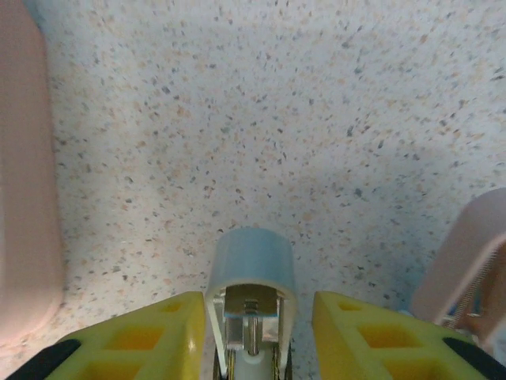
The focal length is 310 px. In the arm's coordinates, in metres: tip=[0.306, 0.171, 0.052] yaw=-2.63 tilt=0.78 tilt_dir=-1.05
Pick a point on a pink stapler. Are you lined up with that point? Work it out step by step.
Pink stapler: pixel (473, 261)
Going straight down, the gripper lands at: (258, 308)
Gap right in the picture ≈ 0.059 m
Gap up in the picture ≈ 0.011 m
Picture right, in the arm's axes = (cos(yaw), sin(yaw)) = (cos(-2.63), sin(-2.63)) = (-0.872, -0.490)
Picture up, in the arm's axes = (-sin(yaw), cos(yaw)) = (0.490, -0.872)
Move = gap right × picture right + gap up × picture up = 0.059 × (-0.872, -0.490) + 0.011 × (0.490, -0.872) = (-0.046, -0.039) m
New position = tip + move = (0.306, 0.171) + (-0.046, -0.039) = (0.260, 0.132) m
Length of the move = √((-0.046)² + (-0.039)²) = 0.060 m
Lined up (within 0.02 m)? 0.060 ≥ 0.02, so no
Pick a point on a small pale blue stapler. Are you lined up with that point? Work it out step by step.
Small pale blue stapler: pixel (251, 265)
Going straight down, the gripper lands at: (258, 308)
Gap right in the picture ≈ -0.001 m
Gap up in the picture ≈ 0.010 m
Picture right, in the arm's axes = (cos(yaw), sin(yaw)) = (cos(-2.63), sin(-2.63)) = (-0.872, -0.490)
Picture up, in the arm's axes = (-sin(yaw), cos(yaw)) = (0.490, -0.872)
Move = gap right × picture right + gap up × picture up = -0.001 × (-0.872, -0.490) + 0.010 × (0.490, -0.872) = (0.006, -0.008) m
New position = tip + move = (0.306, 0.171) + (0.006, -0.008) = (0.312, 0.163) m
Length of the move = √(0.006² + (-0.008)²) = 0.010 m
Lined up (within 0.02 m)? 0.010 < 0.02, so yes
